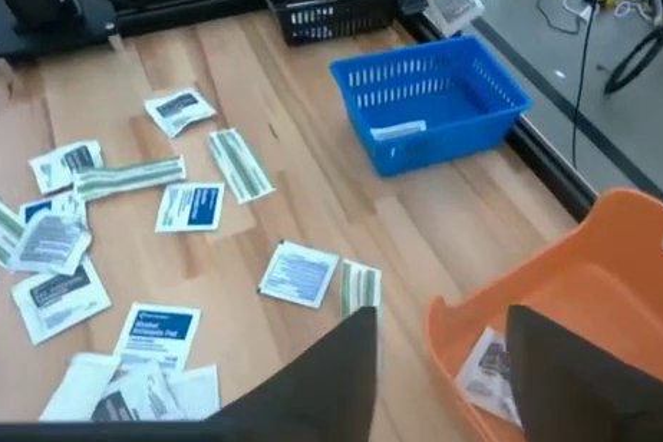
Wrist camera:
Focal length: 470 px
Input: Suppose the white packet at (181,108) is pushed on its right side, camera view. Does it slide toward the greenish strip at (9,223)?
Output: Yes
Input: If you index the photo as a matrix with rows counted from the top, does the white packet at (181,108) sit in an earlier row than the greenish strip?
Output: Yes
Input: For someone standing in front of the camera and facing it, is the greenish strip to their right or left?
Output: Right
